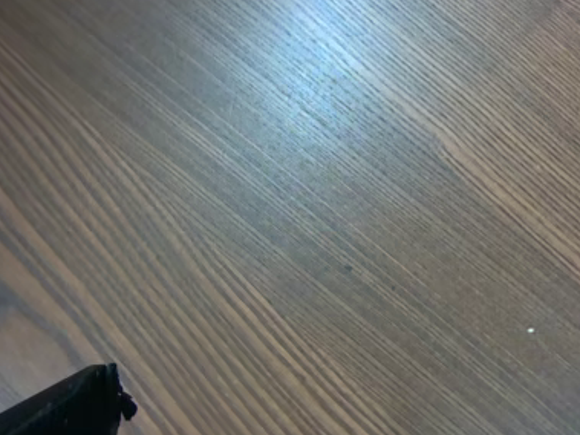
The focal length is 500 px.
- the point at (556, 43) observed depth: 24.1 cm
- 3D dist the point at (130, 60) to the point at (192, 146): 6.6 cm
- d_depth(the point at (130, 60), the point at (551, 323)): 7.4 cm
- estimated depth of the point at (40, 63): 33.0 cm
